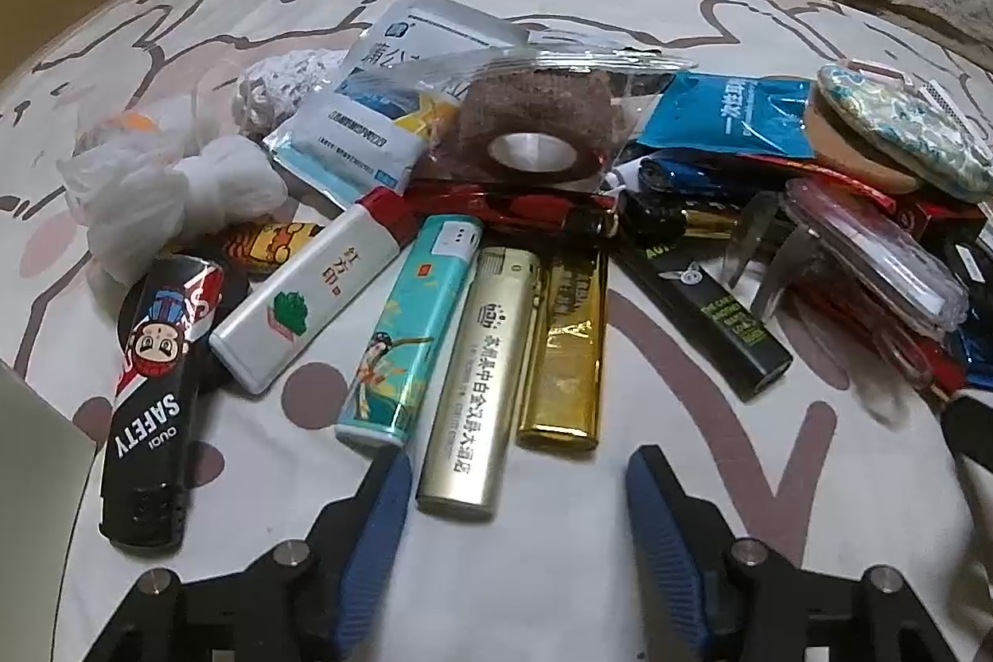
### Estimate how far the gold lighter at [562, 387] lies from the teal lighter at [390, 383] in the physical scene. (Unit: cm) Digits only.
4.4

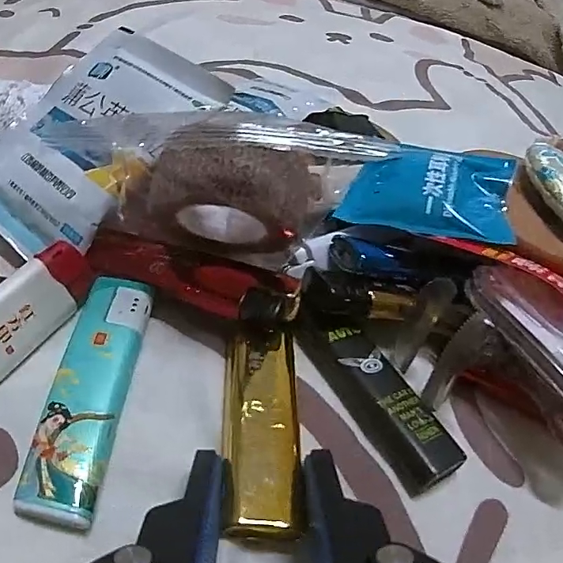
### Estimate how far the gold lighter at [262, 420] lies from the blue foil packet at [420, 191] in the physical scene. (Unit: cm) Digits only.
10.2

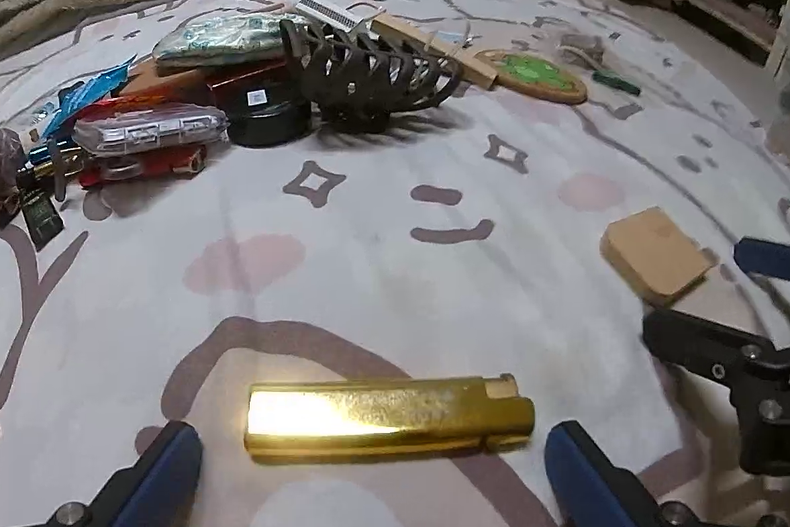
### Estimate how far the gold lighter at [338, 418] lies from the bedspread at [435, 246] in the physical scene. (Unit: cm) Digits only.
7.8

